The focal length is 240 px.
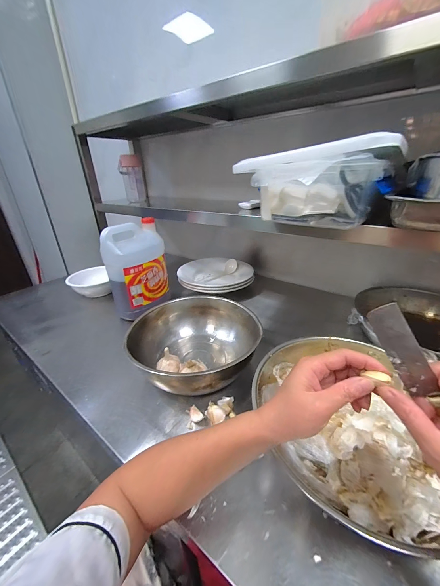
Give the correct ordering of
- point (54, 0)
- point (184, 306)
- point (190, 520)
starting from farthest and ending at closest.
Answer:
point (54, 0)
point (184, 306)
point (190, 520)

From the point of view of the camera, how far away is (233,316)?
613mm

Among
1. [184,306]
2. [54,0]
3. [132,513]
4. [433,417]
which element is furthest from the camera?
[54,0]

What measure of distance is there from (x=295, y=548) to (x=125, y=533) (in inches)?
8.10

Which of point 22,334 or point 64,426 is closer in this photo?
point 22,334

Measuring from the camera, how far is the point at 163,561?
24.91 inches

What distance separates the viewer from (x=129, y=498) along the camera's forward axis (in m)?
0.270

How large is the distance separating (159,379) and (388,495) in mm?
393

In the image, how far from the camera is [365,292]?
70.7 cm

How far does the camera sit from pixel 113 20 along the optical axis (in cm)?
125.4

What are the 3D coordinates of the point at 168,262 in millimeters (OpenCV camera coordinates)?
(-298, -177, 1371)

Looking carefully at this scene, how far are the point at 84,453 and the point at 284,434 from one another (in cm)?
140.8

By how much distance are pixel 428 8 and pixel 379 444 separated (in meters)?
0.679

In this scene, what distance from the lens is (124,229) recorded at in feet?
2.315

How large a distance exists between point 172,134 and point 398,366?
1.360 m

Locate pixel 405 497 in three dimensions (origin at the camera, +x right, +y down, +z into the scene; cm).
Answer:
(23.8, 26.3, 30.6)

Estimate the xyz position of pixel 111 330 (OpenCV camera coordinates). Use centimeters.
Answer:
(-32.6, 11.1, 71.4)

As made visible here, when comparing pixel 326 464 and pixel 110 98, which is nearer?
pixel 326 464

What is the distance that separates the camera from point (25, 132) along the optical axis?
4.557ft

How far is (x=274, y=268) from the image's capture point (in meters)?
1.263

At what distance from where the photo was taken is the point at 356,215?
17.84 inches

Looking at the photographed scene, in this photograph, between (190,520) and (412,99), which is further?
(412,99)

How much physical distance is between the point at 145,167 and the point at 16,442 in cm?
173.6
